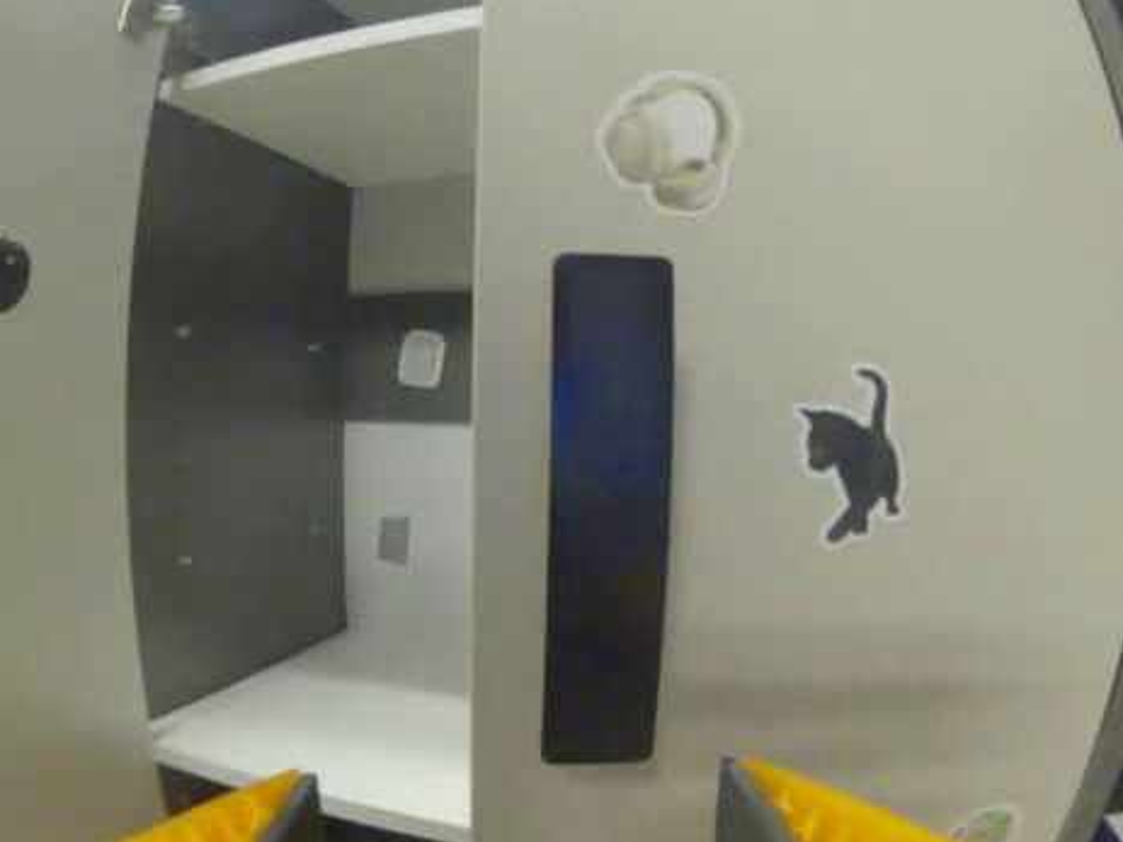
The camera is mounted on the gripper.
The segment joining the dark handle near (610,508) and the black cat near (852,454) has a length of 8.1 centimeters.
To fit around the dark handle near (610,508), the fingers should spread 3.7 centimeters.
